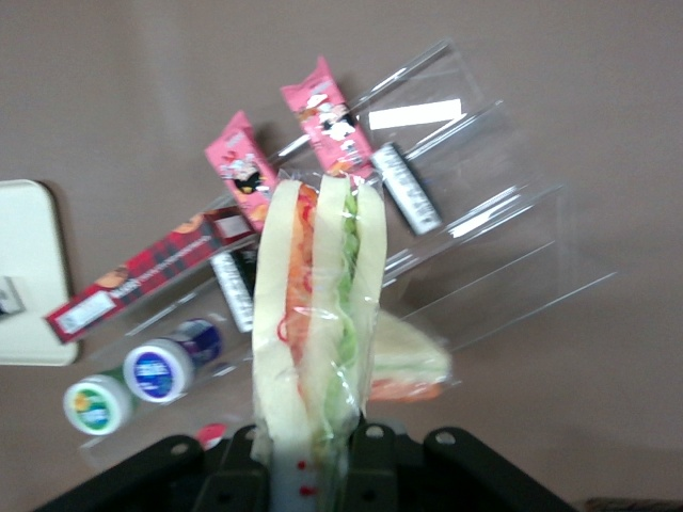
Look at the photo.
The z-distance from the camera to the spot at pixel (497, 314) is 45.9 centimeters.
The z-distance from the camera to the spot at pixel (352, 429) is 11.5 centimeters.
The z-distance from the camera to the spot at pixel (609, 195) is 41.6 centimeters.
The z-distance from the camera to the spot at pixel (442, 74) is 42.9 centimeters.
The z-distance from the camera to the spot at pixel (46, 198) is 55.1 centimeters.
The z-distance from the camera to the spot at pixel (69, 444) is 62.2 centimeters.
